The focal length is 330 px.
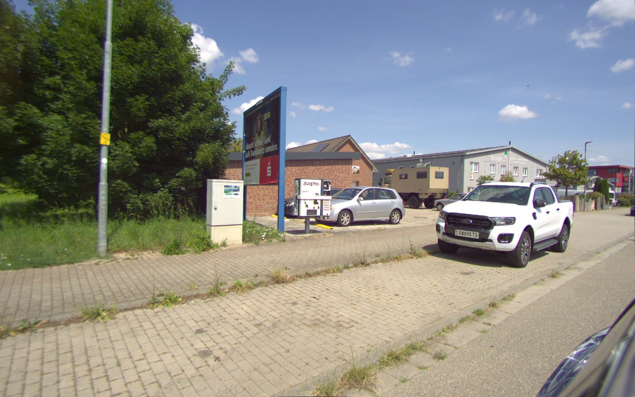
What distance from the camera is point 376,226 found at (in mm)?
11954

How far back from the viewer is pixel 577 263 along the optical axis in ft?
24.4

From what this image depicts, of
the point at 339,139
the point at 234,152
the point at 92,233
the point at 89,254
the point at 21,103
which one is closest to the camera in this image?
the point at 89,254

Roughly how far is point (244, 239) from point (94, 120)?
20.0ft

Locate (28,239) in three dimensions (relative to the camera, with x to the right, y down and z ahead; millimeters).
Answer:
(-5371, 805, 6203)

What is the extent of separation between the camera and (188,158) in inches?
462

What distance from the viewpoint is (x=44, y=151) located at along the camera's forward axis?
30.0 feet

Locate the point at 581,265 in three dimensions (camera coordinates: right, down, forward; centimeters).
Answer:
(599, 151, 734)

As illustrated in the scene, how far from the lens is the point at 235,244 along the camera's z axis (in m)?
7.44

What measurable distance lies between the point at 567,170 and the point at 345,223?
30.2 m

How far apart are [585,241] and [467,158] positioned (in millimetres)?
32032

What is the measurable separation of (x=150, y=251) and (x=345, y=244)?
432cm

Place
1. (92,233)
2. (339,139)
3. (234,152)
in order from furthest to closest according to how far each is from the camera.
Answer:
(339,139) > (234,152) > (92,233)

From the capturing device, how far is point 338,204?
11788 mm

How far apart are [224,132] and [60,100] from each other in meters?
5.36

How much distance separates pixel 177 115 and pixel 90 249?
6.77 meters

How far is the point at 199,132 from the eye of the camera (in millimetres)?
12071

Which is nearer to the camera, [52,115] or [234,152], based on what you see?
[52,115]

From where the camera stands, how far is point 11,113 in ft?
31.0

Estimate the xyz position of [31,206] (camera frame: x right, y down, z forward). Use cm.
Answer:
(-1307, 52, 1525)

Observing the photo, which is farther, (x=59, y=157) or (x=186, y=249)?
(x=59, y=157)

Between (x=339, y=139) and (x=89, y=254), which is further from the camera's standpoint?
(x=339, y=139)

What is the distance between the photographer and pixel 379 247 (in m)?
7.99
